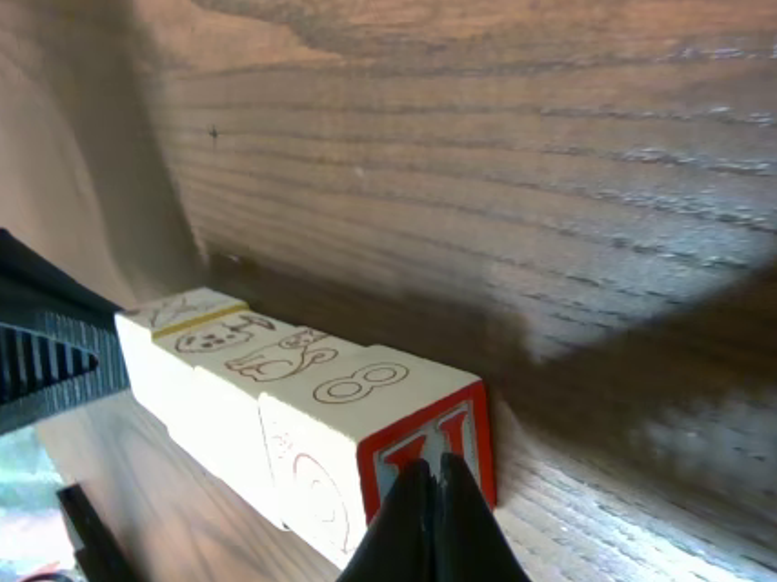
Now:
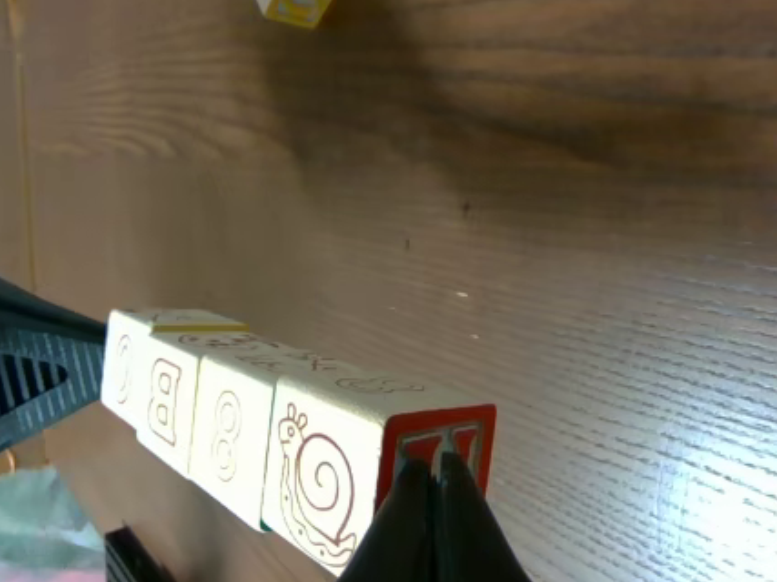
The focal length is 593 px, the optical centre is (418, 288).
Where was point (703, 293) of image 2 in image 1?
[475, 264]
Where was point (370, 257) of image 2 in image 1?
[156, 205]
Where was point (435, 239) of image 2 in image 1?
[201, 179]
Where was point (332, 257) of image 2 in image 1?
[130, 205]
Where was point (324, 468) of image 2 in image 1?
moved
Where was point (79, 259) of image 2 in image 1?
out of view
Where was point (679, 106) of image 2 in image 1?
out of view
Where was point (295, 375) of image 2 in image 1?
moved
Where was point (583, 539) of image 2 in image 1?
out of view
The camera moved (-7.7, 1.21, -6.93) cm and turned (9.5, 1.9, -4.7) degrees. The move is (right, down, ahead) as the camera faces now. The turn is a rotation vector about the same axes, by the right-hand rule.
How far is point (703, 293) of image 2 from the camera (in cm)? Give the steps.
In image 1: (475, 264)
Lens distortion: small
Without the rotation = (475, 264) rotated by (-9.5, -1.9, 4.7) degrees = (453, 367)
Disparity in x = 453 - 703 = -250 px
Pixels from centre = 453 - 418 = 35 px
Depth = (focal length * move right - pixels from centre * move ahead) / disparity = (593 * (-7.7) - 35 * (-6.93)) / (-250) = (-4566.1 - (-242.55)) / (-250) = -4323.55 / (-250) = 17.3 cm
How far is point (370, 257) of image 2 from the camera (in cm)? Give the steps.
In image 1: (156, 205)
Lens distortion: small
Without the rotation = (156, 205) rotated by (-9.5, -1.9, 4.7) degrees = (139, 281)
Disparity in x = 139 - 370 = -231 px
Pixels from centre = 139 - 418 = -279 px
Depth = (focal length * move right - pixels from centre * move ahead) / disparity = (593 * (-7.7) - (-279) * (-6.93)) / (-231) = (-4566.1 - 1933.47) / (-231) = -6499.57 / (-231) = 28.1 cm
